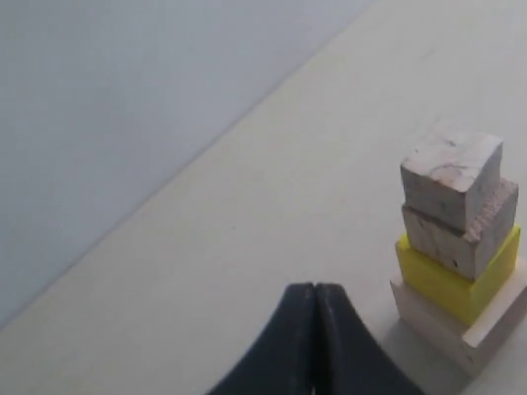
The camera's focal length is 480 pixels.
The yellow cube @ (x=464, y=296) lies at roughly 314 millimetres from the camera.
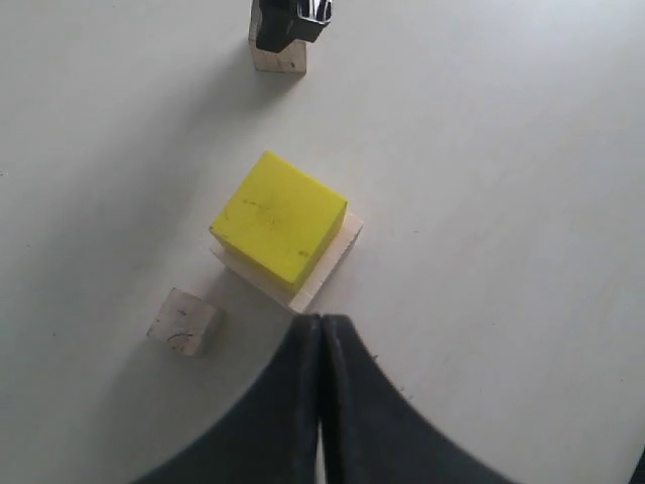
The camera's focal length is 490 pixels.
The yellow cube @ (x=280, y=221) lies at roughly 287 millimetres from the camera.
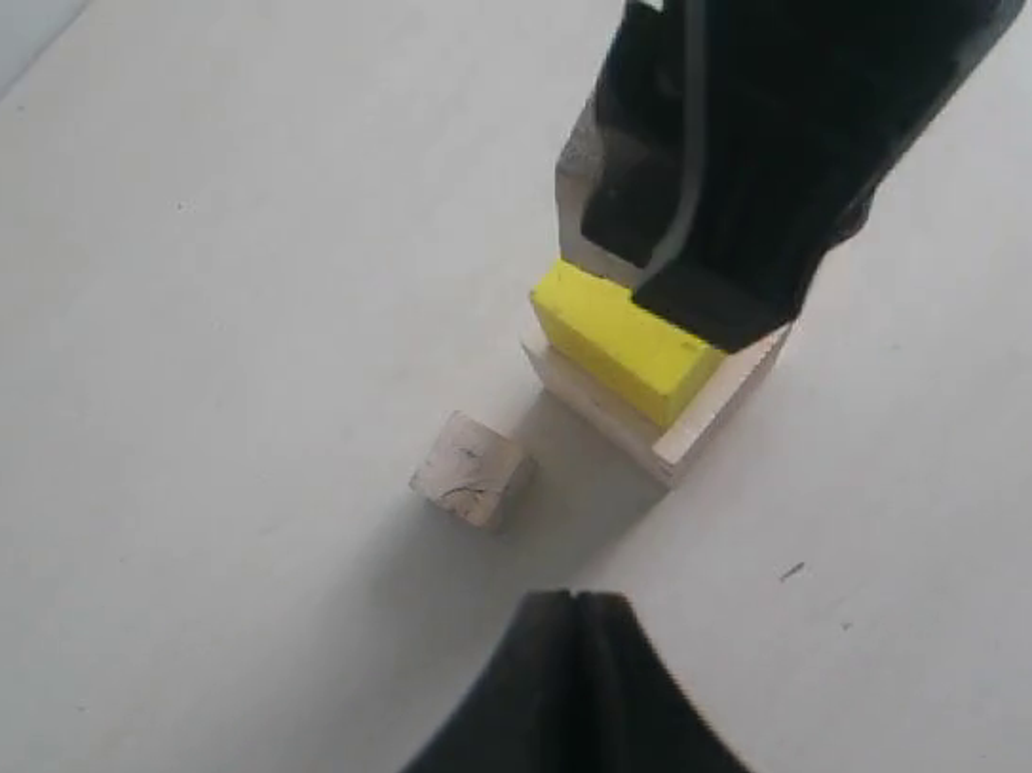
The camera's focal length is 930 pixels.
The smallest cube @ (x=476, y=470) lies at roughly 406 millimetres from the camera.
